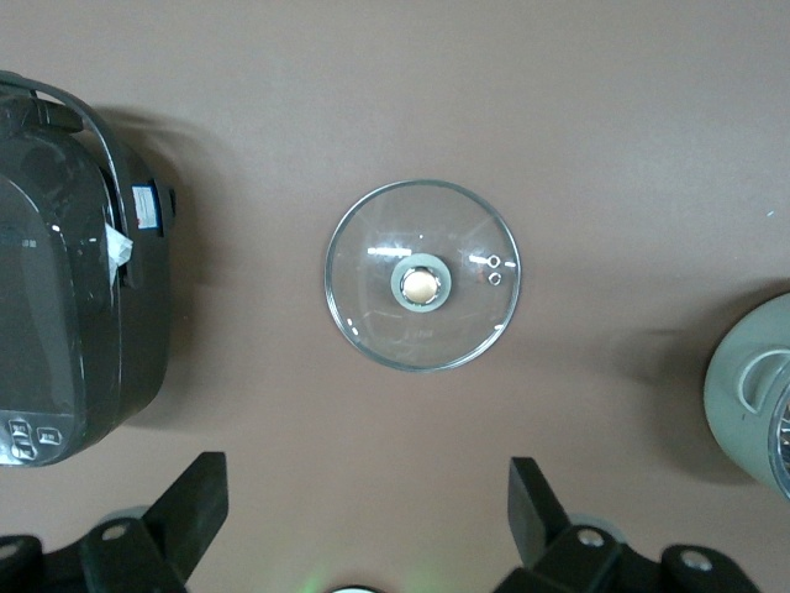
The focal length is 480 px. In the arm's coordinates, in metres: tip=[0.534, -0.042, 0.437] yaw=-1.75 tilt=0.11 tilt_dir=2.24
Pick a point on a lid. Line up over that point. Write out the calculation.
Lid: pixel (424, 277)
Going straight down, the gripper lands at: (415, 297)
Error right in the image ≈ 0.010 m
Error up in the image ≈ 0.022 m
Image right, in the arm's axes = (cos(yaw), sin(yaw)) = (cos(-1.75), sin(-1.75)) = (-0.178, -0.984)
Image up, in the arm's axes = (-sin(yaw), cos(yaw)) = (0.984, -0.178)
Move = error right · image right + error up · image up = 0.010 · (-0.178, -0.984) + 0.022 · (0.984, -0.178) = (0.020, -0.014) m
New position = tip + move = (0.534, -0.042) + (0.020, -0.014) = (0.554, -0.056) m
Distance to move = √(0.020² + (-0.014)²) = 0.024 m
Lined up already (within 0.02 m)? 0.024 ≥ 0.02, so no
